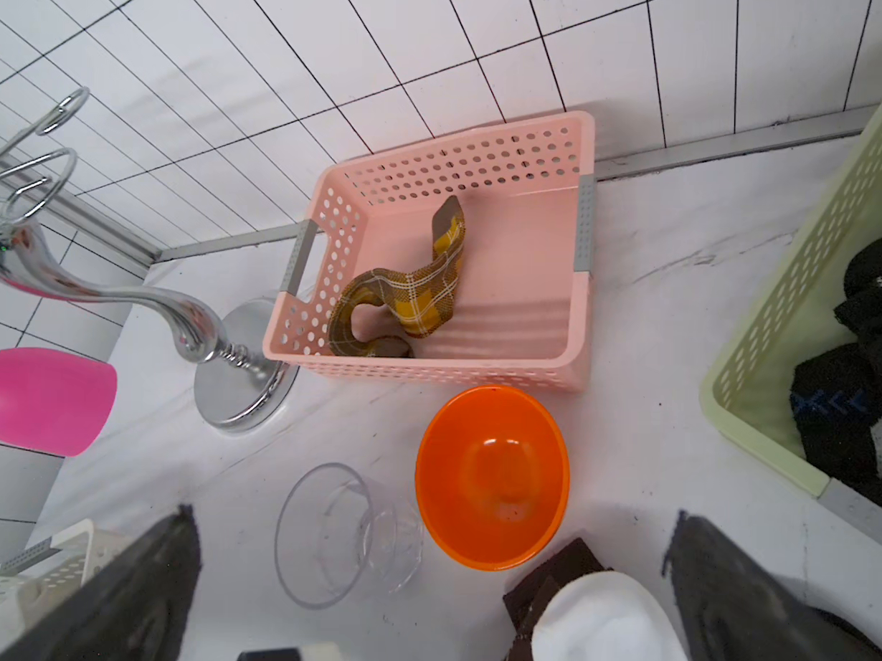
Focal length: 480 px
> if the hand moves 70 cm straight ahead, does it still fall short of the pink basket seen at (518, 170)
no
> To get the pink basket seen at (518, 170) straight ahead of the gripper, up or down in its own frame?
down
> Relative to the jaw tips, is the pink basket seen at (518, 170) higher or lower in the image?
higher
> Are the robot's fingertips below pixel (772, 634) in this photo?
no
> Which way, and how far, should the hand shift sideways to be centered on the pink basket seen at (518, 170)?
78 mm to the right
